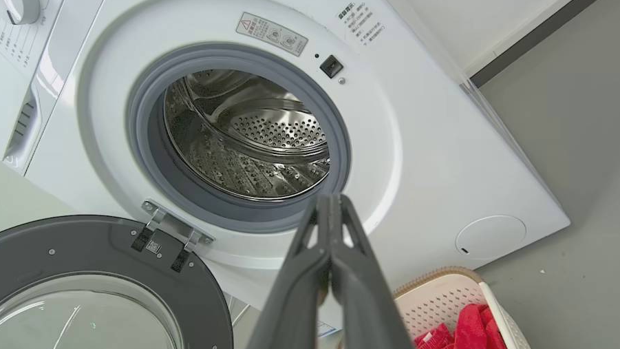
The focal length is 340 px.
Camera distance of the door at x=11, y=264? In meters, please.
About 0.481 meters.
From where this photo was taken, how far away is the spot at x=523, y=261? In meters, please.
About 0.590 meters.
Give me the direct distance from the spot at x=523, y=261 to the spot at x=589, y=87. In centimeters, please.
About 42.9 centimeters.
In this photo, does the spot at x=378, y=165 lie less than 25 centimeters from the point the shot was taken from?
Nope.
